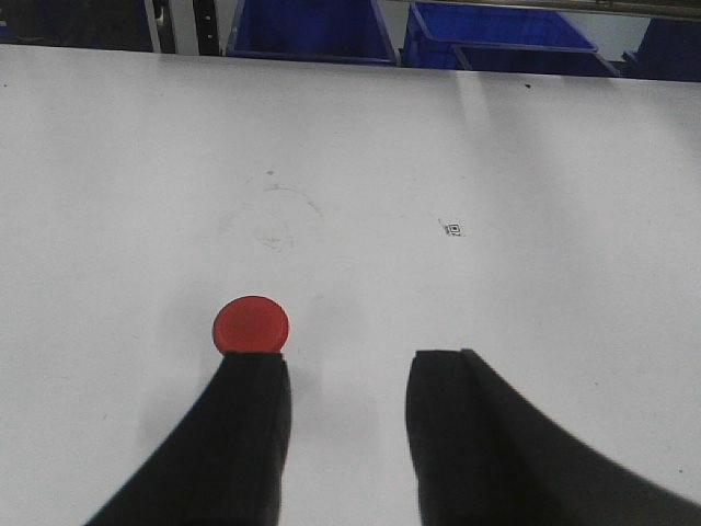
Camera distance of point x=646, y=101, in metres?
I'd estimate 0.593 m.
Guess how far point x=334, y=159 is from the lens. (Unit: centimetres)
48.2 cm from the camera.
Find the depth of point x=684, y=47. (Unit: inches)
The depth is 41.3 in.
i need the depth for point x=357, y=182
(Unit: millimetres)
Somewhere near 465 mm.
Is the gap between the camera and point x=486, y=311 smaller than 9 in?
nope
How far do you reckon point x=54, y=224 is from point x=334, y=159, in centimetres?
It comes to 22.7 cm.
